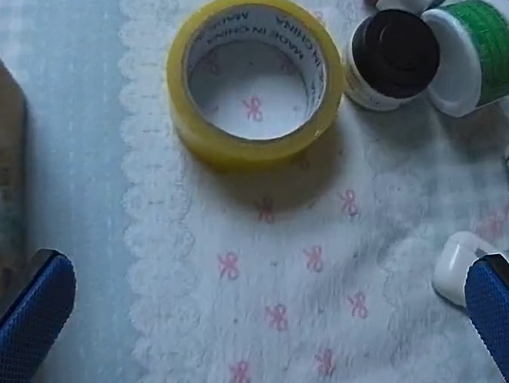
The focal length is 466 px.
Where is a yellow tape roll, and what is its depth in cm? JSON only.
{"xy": [255, 78], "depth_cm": 28.3}
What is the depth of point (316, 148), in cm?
27.5
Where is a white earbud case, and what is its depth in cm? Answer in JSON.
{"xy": [454, 270], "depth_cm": 25.0}
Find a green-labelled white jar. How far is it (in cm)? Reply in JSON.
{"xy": [480, 55], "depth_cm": 24.2}
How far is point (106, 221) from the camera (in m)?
0.242
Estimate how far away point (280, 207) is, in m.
0.260
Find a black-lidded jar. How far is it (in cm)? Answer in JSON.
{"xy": [391, 60], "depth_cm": 25.2}
